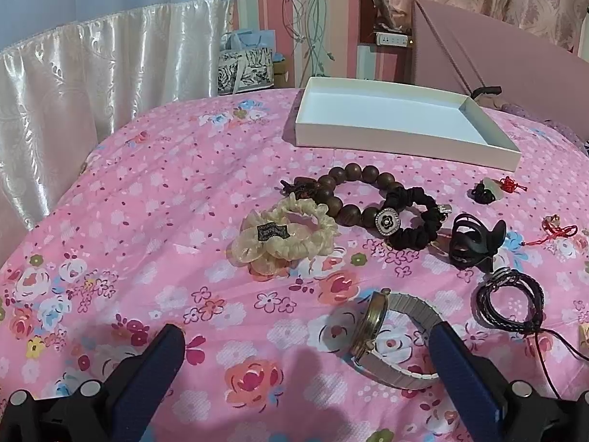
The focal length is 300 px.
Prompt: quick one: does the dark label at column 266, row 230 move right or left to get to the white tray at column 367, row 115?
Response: Right.

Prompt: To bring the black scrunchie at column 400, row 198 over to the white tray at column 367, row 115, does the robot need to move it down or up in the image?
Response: Up.

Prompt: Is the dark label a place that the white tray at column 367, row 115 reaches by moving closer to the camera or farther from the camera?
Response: Closer.

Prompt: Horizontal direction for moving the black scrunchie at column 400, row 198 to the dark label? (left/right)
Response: Left.

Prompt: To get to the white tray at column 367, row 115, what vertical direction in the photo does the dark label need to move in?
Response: Up.

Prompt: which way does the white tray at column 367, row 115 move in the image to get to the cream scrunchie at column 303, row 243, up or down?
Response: Down.

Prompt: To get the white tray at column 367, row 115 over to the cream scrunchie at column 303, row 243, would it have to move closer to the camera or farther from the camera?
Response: Closer.

